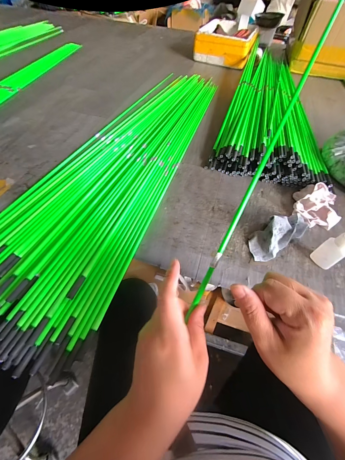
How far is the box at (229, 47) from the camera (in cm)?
99.8
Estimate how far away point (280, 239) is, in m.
0.38
